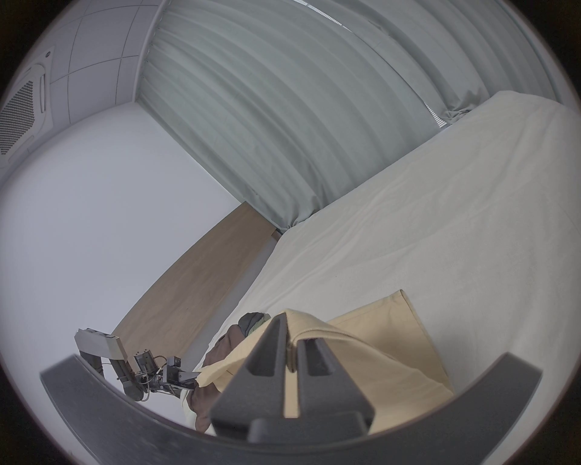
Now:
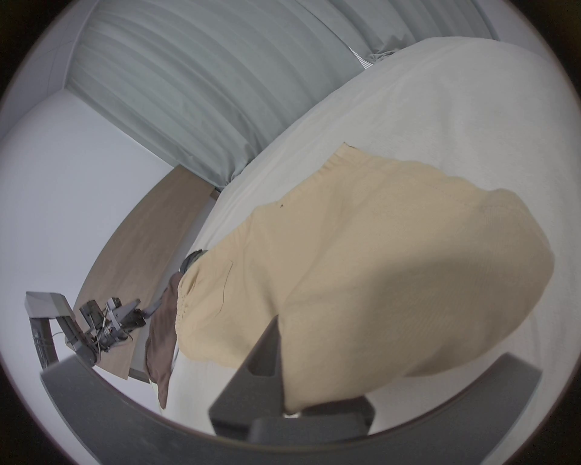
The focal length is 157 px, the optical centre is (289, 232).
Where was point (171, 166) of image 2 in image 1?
[238, 201]
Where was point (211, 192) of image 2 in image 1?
[273, 232]
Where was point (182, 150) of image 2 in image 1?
[250, 189]
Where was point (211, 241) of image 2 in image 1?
[274, 306]
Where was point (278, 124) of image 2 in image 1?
[347, 180]
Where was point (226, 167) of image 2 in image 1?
[290, 213]
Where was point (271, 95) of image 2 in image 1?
[343, 151]
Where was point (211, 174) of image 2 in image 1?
[274, 216]
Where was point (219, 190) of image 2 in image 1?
[280, 232]
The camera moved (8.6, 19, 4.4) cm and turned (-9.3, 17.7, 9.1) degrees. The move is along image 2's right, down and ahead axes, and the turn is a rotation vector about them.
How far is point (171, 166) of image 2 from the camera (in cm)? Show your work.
Same point in image 1: (238, 201)
Lens distortion: too large to triangulate
Estimated depth ≈ 111.1 cm
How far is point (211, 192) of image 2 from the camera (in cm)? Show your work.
Same point in image 1: (273, 232)
Lens distortion: too large to triangulate
Estimated depth ≈ 126.6 cm
